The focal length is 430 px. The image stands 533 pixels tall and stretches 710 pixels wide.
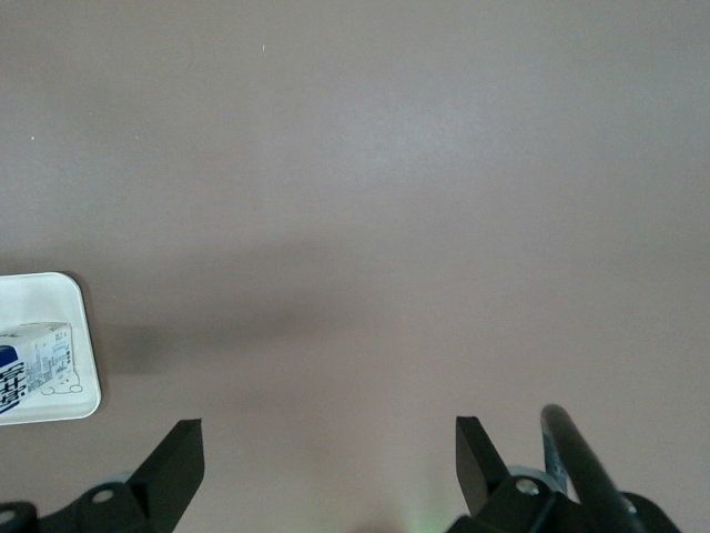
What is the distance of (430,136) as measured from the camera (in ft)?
1.891

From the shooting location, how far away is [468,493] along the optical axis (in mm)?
132

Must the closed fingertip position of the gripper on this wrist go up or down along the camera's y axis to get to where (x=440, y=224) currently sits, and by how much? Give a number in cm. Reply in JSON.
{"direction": "up", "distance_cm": 12.0}

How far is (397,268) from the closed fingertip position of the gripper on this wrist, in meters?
0.454

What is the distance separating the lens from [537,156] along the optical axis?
58.5 cm

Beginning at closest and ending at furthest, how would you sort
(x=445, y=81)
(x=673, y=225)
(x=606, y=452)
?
(x=445, y=81)
(x=673, y=225)
(x=606, y=452)

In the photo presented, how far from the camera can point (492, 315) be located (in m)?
0.627

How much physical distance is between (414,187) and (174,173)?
325 millimetres

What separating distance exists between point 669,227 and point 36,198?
0.884 meters

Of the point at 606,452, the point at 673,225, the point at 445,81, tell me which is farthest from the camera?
the point at 606,452

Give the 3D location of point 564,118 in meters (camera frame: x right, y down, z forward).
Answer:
(0.279, -0.203, 0.577)

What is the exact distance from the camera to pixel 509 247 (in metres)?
0.608

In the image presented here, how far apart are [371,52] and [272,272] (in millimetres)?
321

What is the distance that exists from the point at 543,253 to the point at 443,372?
0.740 feet

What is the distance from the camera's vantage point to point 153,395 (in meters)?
0.634

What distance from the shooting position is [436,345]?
0.633m

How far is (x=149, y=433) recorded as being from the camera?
0.645m

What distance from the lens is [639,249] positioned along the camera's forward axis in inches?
24.20

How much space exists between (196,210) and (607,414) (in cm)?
68.7

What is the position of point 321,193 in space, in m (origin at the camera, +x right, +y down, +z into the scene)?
(-0.050, -0.102, 0.587)

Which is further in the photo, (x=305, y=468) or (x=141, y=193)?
(x=305, y=468)

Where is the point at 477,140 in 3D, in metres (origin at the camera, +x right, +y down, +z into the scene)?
(0.162, -0.173, 0.579)

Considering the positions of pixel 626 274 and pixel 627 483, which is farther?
pixel 627 483

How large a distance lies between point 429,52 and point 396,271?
293 mm

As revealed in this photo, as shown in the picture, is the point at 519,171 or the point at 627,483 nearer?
the point at 519,171

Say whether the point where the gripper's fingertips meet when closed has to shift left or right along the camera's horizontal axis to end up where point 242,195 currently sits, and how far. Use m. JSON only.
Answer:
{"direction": "left", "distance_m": 0.146}

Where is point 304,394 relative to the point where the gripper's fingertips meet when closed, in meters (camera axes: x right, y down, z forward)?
(-0.069, 0.129, 0.477)
